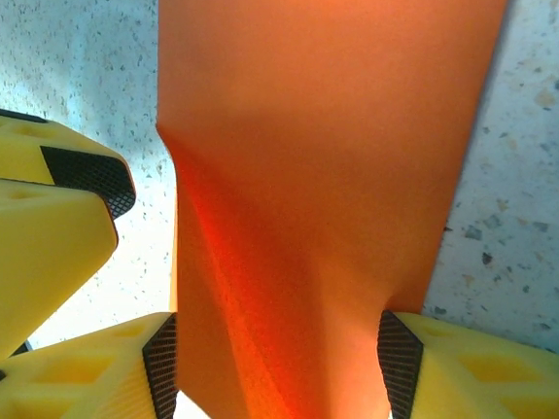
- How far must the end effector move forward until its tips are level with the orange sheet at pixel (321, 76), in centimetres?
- 3.2 cm
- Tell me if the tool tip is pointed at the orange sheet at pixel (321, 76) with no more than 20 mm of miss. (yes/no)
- no
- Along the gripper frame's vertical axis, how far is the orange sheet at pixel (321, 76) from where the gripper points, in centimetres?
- 5.5 cm up
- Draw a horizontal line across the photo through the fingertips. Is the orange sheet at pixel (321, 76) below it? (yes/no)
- no
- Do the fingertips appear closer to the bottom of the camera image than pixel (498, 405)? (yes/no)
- no
